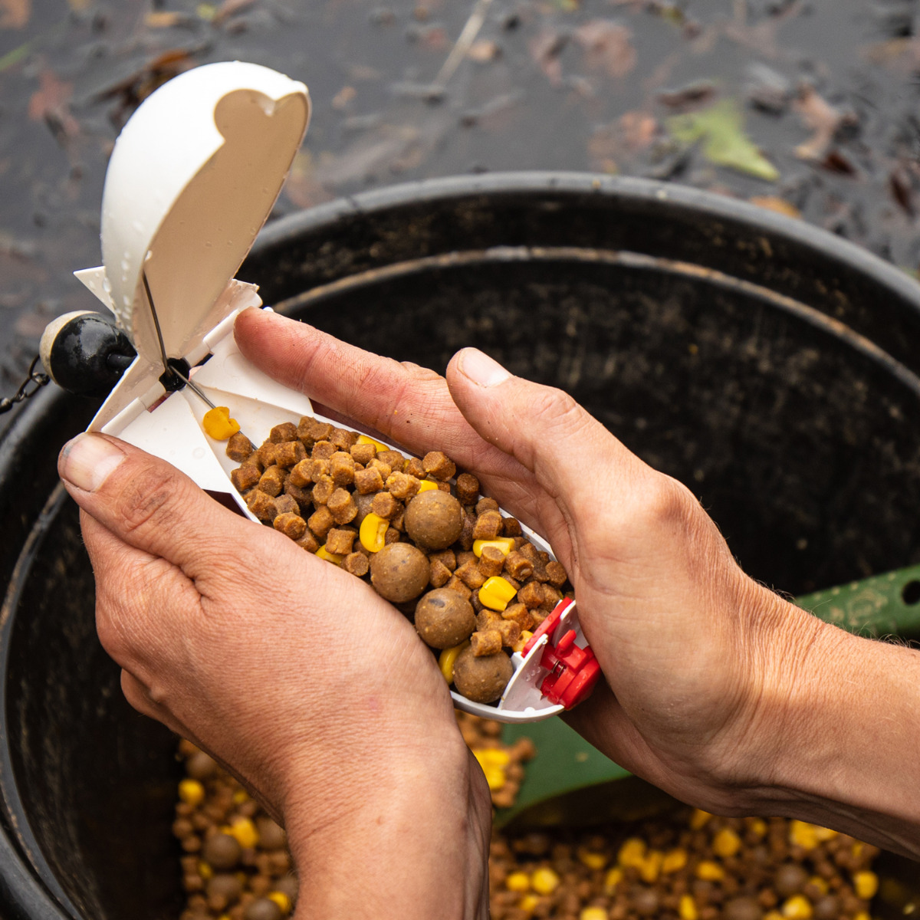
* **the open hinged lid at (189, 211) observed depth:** 33.5 centimetres
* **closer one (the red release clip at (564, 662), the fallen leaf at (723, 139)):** The red release clip
